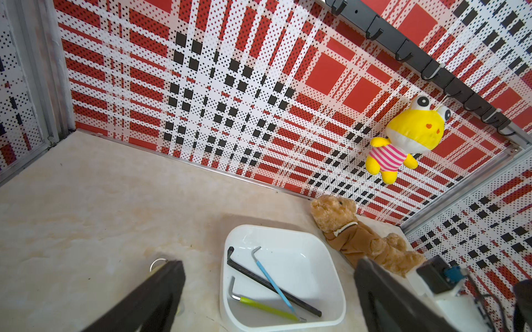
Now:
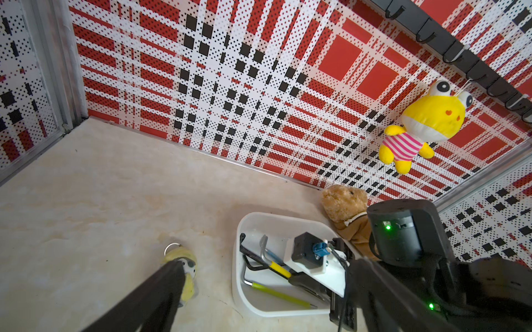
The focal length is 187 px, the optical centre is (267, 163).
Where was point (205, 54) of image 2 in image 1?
[195, 69]
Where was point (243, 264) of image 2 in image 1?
[231, 278]
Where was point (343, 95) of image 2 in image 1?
[330, 109]
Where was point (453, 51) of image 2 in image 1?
[430, 69]
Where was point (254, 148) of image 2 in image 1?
[245, 159]
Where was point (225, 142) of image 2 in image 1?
[216, 154]
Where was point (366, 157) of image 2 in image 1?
[354, 167]
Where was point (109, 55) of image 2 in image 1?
[98, 69]
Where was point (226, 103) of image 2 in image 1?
[216, 115]
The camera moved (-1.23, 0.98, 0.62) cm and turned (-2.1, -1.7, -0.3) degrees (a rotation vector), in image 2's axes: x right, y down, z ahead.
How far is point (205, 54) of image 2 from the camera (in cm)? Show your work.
Match in image 1: (195, 69)
Lens distortion: small, but non-square pixels can throw off triangulation
Depth ≈ 40.3 cm
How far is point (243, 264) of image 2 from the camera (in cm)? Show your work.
Match in image 1: (231, 278)
Lens distortion: small, but non-square pixels can throw off triangulation
Depth ≈ 37.0 cm
